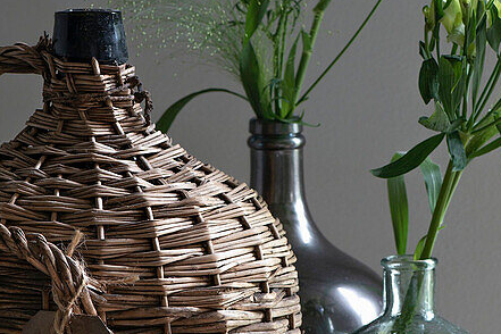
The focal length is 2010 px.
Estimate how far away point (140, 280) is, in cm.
123.8
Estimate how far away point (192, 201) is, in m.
1.292
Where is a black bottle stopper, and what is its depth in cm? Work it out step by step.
Location: (90, 36)
Edge pixels: (52, 32), (126, 42)
Apparent size = sqrt((126 - 52)^2 + (42 - 32)^2) = 75 px
True size: about 4.9 cm
Depth = focal length * true size / apparent size = 2010 * 4.9 / 75 = 131.3 cm
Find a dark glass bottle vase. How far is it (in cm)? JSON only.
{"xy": [320, 303], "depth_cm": 144.8}
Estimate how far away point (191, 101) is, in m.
1.839
